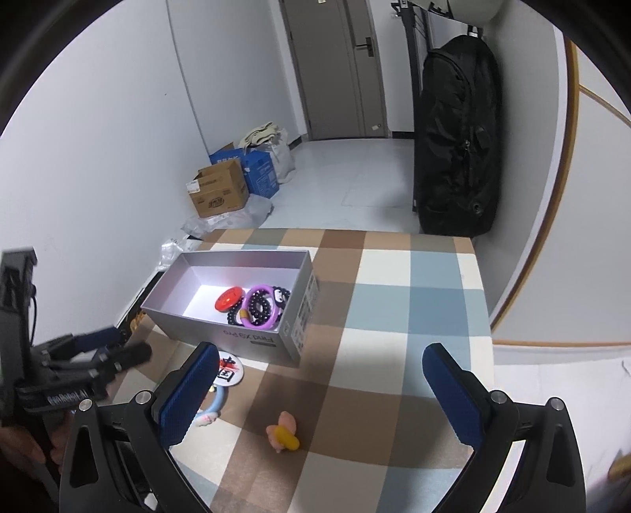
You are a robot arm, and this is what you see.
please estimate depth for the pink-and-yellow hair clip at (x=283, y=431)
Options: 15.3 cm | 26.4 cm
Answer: 15.3 cm
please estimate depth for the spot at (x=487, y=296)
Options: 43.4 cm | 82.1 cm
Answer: 43.4 cm
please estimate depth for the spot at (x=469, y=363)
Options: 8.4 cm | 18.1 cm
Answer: 18.1 cm
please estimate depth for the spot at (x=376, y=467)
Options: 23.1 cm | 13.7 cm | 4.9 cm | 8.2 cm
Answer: 13.7 cm
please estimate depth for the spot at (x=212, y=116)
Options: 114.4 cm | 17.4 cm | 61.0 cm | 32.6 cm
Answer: 114.4 cm
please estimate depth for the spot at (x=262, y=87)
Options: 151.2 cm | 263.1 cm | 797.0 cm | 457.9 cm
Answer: 151.2 cm
